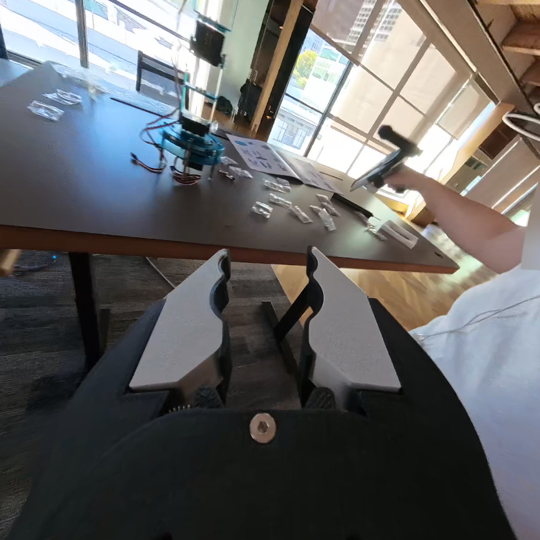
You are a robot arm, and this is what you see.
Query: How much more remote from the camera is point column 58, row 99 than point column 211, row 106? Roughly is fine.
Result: It's 6 cm deeper.
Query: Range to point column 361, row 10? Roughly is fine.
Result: Approximately 307 cm.
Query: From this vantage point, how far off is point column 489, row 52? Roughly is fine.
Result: Its depth is about 379 cm.
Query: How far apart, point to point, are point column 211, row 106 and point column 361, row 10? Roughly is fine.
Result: The distance is about 439 cm.
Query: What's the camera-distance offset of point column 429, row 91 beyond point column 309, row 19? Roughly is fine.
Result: Around 173 cm, I think.
